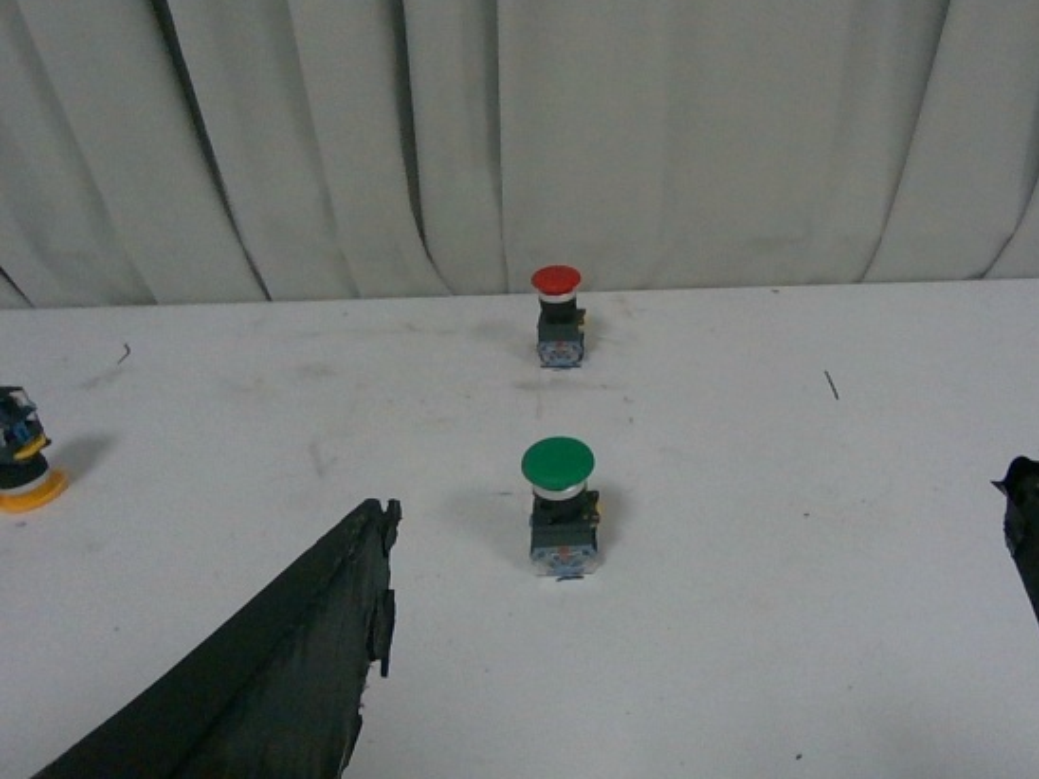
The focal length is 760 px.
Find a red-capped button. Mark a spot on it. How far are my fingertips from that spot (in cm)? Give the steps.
Where the fingertips would meet: at (668, 503), depth: about 10.0 cm
Red-capped button: at (554, 281), depth: about 57.5 cm
Forward = object depth - fingertip depth = 57.5 - 10.0 = 47.5 cm
Right of the fingertips: about -4.9 cm
Down from the fingertips: about -6.2 cm
Distance = sqrt(forward^2 + right^2 + down^2) = sqrt(47.5^2 + (-4.9)^2 + (-6.2)^2) = 48.2 cm
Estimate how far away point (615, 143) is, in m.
0.614
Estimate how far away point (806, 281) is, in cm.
70.7
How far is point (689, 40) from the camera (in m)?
0.569
